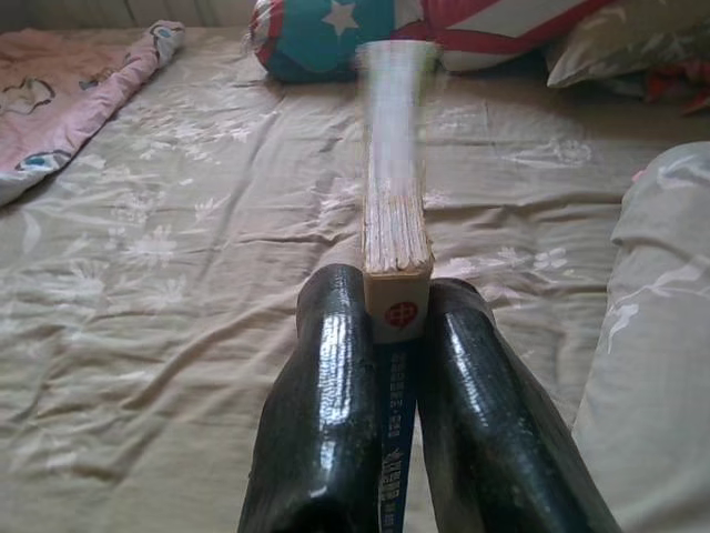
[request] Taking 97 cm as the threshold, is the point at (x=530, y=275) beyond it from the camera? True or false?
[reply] False
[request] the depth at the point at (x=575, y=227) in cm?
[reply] 59.4 cm
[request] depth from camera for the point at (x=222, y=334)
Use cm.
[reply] 50.5 cm
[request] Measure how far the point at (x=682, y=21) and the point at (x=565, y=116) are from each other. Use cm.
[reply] 20.5 cm
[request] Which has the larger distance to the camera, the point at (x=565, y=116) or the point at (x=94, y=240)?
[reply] The point at (x=565, y=116)
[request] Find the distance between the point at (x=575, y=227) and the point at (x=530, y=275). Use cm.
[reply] 11.7 cm
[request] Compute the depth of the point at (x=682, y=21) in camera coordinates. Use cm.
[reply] 67.9 cm
